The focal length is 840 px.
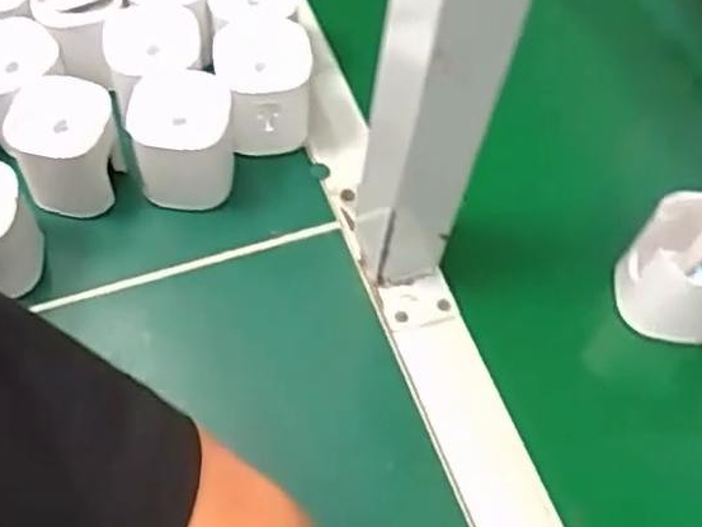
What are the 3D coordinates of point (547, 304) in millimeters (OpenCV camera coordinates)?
(114, 24, 519)

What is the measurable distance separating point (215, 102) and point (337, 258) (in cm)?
11.4

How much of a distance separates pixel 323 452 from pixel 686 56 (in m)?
0.381

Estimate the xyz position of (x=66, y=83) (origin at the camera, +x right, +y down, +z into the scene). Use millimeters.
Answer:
(-163, -104, 464)

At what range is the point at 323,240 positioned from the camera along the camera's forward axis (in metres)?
0.498

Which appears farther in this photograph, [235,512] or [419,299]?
[419,299]

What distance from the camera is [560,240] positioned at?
0.524 meters

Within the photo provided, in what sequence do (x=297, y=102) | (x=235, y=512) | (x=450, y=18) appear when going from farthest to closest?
(x=297, y=102), (x=450, y=18), (x=235, y=512)

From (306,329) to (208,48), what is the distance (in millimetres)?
176

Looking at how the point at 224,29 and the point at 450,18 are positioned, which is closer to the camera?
the point at 450,18

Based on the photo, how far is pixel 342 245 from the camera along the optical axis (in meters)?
0.498

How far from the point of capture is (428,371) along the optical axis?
1.527 feet

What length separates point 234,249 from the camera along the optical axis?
0.490 meters

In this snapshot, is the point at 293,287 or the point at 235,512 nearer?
the point at 235,512

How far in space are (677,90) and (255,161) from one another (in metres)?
0.291

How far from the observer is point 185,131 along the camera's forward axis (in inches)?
18.73

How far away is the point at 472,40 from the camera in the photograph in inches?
12.69

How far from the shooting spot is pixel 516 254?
0.519m

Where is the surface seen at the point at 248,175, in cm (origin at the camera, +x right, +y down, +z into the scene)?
(-6.4, -5.4, 52.0)

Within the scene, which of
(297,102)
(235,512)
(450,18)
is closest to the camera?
(235,512)

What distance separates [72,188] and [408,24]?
0.719ft

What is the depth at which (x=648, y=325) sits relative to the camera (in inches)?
19.02

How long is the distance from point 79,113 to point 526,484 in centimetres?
30.8
